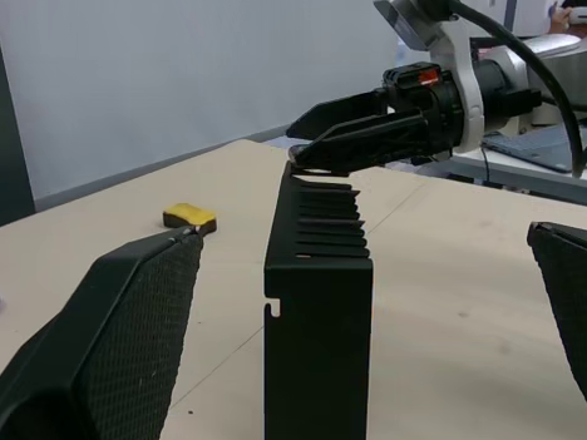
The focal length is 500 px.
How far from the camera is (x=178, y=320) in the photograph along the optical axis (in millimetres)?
92

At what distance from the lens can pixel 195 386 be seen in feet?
1.261

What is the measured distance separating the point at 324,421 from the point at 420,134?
6.51 inches

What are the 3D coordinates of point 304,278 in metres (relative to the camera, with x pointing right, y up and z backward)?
(0.004, -0.025, -0.210)

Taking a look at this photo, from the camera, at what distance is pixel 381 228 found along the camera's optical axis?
62.6 centimetres

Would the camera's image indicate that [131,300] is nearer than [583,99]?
Yes

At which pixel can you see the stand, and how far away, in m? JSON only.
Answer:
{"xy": [319, 331], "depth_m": 0.221}

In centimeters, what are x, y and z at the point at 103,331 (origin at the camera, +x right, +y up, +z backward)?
(-2.4, -1.4, -6.5)

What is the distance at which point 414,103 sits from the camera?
0.963 feet

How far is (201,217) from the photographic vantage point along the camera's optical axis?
24.15 inches

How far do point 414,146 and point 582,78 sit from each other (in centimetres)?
11.8

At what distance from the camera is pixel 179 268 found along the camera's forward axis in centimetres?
9.3

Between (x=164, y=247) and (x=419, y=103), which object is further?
(x=419, y=103)

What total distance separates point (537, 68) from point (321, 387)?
21.6 cm

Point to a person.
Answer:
(580, 8)

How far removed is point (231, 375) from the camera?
1.291 feet

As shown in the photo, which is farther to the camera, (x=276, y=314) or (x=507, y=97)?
(x=507, y=97)

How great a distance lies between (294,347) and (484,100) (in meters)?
0.194

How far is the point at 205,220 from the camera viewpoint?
2.003ft
